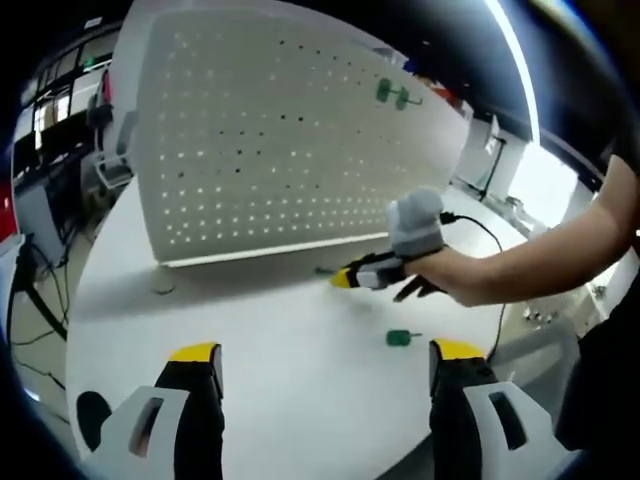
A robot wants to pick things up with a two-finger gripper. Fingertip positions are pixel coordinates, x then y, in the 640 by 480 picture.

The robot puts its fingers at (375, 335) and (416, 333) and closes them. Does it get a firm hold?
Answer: Yes

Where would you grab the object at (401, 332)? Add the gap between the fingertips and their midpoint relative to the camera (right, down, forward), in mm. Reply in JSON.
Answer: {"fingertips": [[375, 343], [413, 330]], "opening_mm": 77, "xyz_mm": [108, 137, 285]}

